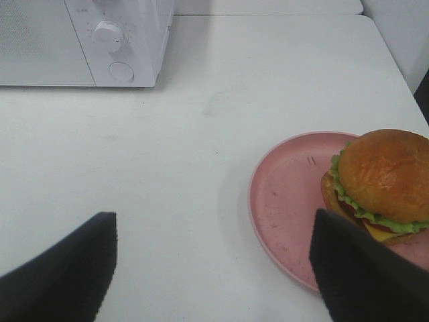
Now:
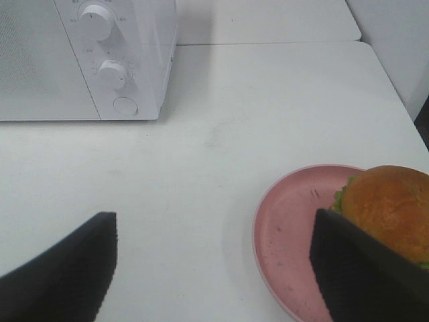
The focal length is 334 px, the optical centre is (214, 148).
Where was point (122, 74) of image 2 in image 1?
[118, 36]
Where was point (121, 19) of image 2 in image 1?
out of view
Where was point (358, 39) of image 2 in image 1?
[360, 13]
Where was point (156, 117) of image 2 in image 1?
[153, 85]
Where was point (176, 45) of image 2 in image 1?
[174, 15]
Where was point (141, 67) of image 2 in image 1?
[138, 29]
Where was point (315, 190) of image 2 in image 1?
[311, 156]
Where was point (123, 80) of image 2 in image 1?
[118, 42]
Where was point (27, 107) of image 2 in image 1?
[21, 71]
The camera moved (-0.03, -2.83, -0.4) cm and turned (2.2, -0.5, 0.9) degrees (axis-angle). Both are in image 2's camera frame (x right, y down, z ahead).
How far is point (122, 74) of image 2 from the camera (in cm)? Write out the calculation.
Match in image 1: (118, 36)
Lens distortion: small
With the camera's turn undone = (118, 36) rotated by (-2.2, 0.5, -0.9) degrees = (121, 52)
Shift in y = 52 - 74 = -22 px
Pixels from centre = 52 - 148 = -96 px
Depth = (focal length × move down - pixels from centre × move ahead) / shift = (334 × (-2.83) - (-96) × (-0.4)) / (-22) = (-945.22 - 38.4) / (-22) = -983.62 / (-22) = 44.7 cm
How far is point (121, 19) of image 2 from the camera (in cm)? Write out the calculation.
Match in image 1: out of view, so can't triangulate
Estimated depth ≈ 40.4 cm
